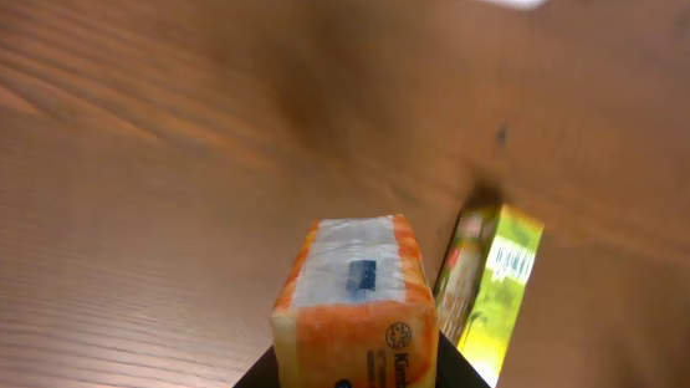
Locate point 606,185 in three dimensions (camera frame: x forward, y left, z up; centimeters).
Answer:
(38.6, -25.6, 0.8)

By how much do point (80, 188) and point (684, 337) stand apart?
21.88 inches

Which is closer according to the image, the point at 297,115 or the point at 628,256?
the point at 297,115

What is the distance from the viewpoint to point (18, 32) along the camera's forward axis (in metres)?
0.265

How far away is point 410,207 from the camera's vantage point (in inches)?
12.86

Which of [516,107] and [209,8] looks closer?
[209,8]

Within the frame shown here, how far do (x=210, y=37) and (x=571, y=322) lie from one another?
38.7cm

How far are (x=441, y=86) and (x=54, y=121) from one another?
286mm

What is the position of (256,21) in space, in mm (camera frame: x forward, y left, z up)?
(308, 66, 129)

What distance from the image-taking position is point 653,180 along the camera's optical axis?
1.326ft

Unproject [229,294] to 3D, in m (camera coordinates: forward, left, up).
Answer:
(0.283, 0.080, -0.070)

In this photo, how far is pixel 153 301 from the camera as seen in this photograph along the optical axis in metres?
0.270

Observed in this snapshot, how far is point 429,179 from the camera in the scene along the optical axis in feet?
1.095

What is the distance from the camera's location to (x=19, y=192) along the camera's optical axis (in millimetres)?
256

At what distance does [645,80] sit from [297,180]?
1.270 feet

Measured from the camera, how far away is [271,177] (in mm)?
299

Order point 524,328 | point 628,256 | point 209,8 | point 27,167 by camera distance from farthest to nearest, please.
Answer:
point 628,256, point 524,328, point 209,8, point 27,167

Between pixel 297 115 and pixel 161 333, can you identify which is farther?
pixel 297 115

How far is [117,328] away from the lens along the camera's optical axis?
262 mm

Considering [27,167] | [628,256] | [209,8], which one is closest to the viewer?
[27,167]

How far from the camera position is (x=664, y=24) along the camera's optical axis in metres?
0.432

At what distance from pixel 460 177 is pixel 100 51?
28.3 centimetres

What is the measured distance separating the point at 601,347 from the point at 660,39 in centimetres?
33.6
